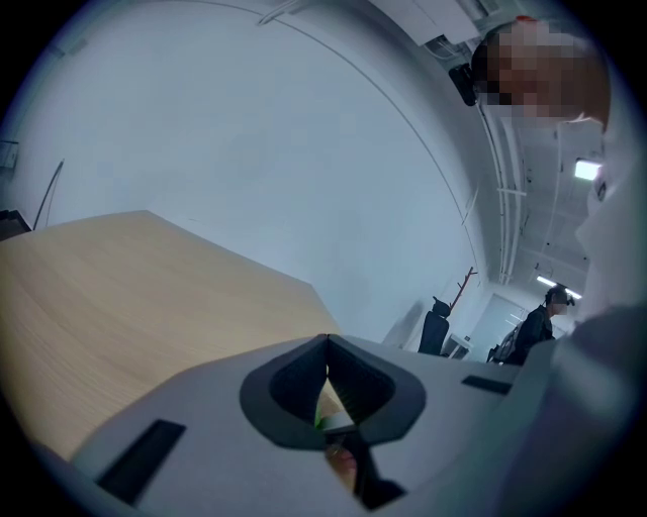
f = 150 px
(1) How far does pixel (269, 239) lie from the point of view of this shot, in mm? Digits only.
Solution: 743
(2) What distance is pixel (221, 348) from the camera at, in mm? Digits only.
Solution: 226
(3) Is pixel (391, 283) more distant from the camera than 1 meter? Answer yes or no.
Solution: Yes
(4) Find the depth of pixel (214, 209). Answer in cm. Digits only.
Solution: 60.3
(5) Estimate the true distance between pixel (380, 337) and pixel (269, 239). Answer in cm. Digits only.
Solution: 140.0
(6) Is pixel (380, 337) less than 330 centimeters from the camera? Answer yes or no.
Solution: Yes
